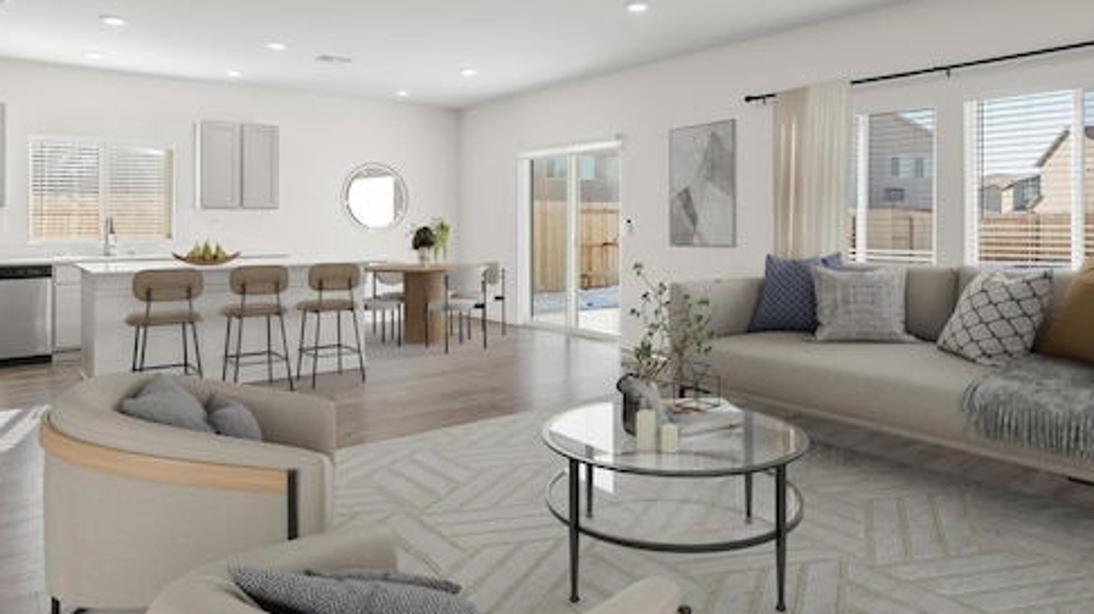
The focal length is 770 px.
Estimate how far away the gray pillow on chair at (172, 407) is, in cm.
209.4
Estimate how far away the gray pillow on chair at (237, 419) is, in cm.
220.3
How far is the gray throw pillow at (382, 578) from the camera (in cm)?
121.9
